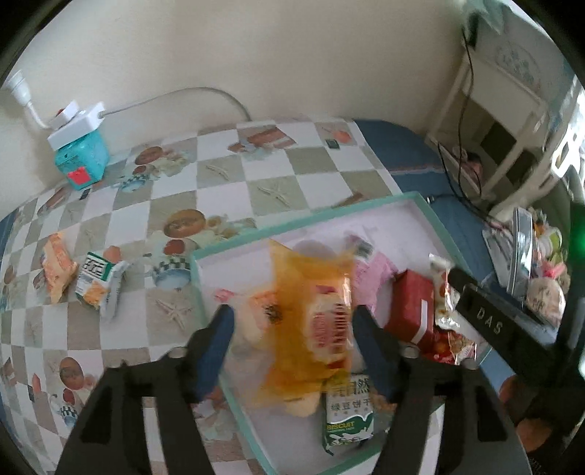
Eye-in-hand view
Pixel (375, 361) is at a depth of 0.078m.
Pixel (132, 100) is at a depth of 0.225m.
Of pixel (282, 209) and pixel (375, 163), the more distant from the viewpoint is pixel (375, 163).
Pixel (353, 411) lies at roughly 0.139m from the camera.
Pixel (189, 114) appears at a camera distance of 0.296m.
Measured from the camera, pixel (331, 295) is 0.127m away.
